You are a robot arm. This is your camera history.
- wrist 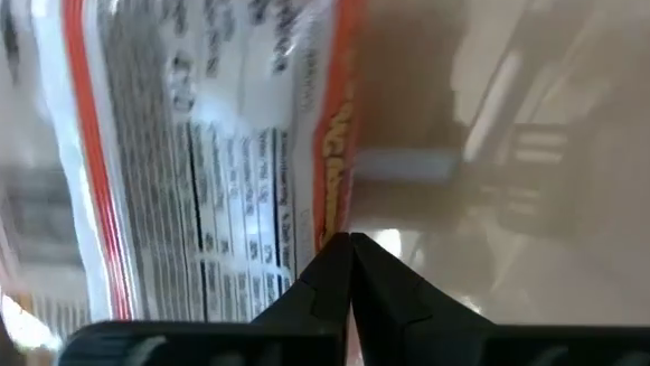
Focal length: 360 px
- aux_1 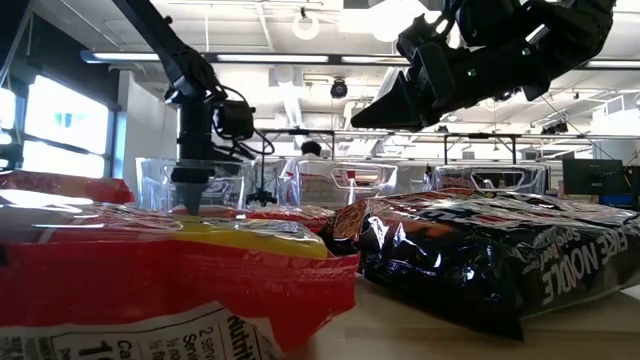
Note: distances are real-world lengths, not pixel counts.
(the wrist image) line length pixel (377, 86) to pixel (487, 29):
3.2 cm
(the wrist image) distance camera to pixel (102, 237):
10.7 cm
